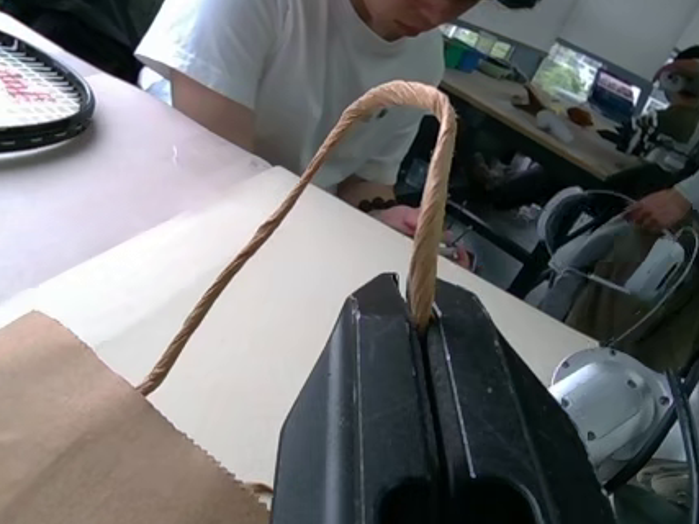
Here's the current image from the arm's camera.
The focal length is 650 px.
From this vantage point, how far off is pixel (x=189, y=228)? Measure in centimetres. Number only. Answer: 49.3
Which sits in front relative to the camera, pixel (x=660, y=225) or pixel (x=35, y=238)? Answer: pixel (x=35, y=238)
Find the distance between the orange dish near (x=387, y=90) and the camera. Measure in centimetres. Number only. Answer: Orange dish not visible.
